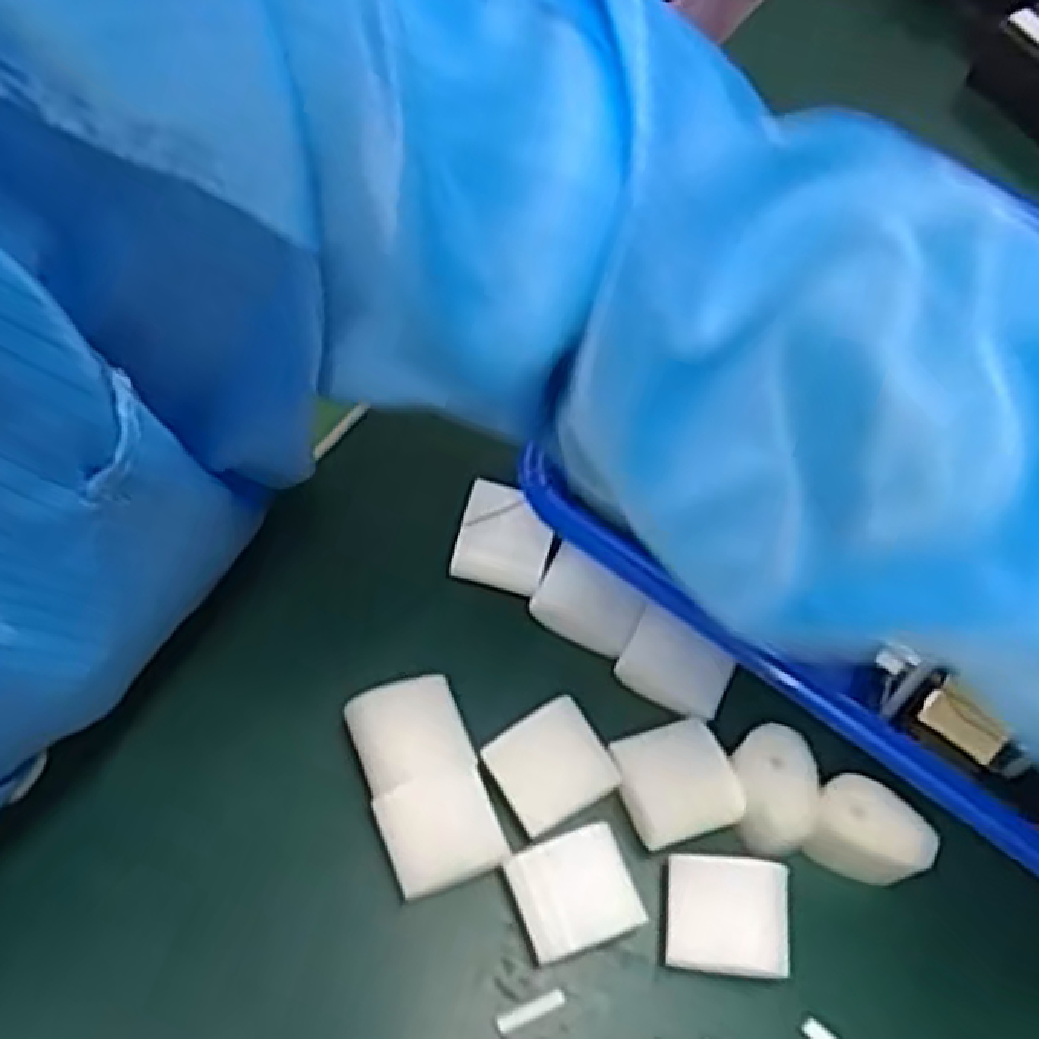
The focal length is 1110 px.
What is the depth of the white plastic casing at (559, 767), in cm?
36.9
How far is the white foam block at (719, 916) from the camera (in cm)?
34.9
